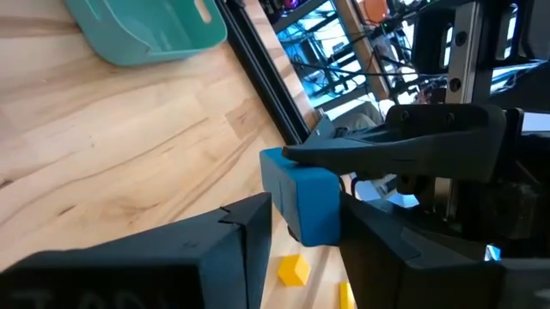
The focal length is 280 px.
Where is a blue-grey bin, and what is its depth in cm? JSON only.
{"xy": [146, 24], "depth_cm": 32.2}
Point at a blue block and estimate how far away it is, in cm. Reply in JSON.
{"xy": [302, 187], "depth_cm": 9.4}
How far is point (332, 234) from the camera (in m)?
0.10
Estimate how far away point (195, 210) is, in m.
0.30
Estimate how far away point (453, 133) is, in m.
0.11
